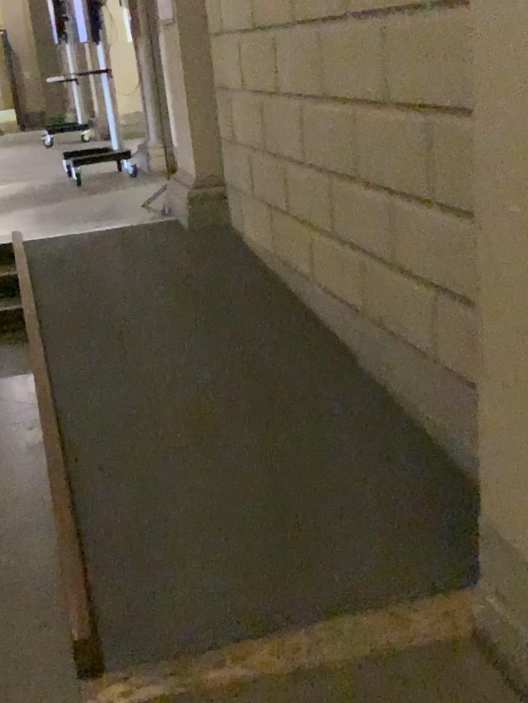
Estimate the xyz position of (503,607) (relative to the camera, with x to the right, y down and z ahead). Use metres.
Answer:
(0.54, 0.58, 2.20)

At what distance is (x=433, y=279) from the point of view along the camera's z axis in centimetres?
314

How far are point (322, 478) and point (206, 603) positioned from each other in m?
0.70

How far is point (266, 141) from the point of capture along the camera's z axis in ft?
15.6

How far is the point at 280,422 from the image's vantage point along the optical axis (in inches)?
138

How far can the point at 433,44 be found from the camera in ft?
9.15

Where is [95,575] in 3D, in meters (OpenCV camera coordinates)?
(-0.47, 0.63, 2.71)

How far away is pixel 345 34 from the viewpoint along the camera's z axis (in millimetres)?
3477

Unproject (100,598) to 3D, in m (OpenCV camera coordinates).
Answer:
(-0.44, 0.67, 2.61)

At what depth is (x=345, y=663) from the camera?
7.56 feet

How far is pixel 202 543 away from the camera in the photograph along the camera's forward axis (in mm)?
2836

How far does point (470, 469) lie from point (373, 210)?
104 centimetres

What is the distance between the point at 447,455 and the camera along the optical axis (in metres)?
3.15

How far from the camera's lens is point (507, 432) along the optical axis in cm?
205
